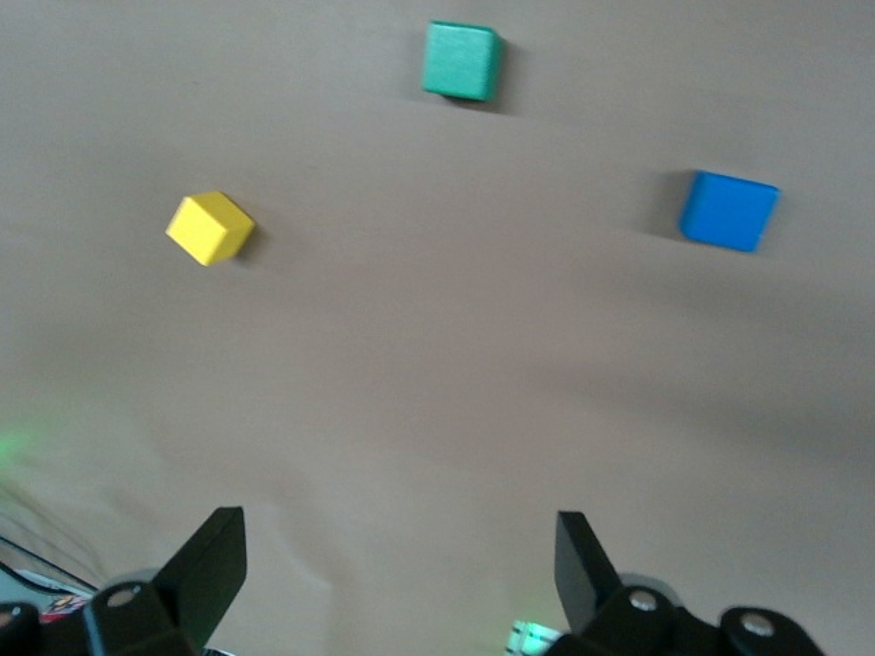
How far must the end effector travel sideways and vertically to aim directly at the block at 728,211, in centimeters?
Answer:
Right 22.8cm and up 12.1cm
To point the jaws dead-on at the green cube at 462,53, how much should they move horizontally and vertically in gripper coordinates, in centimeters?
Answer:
Right 3.0cm and up 24.0cm
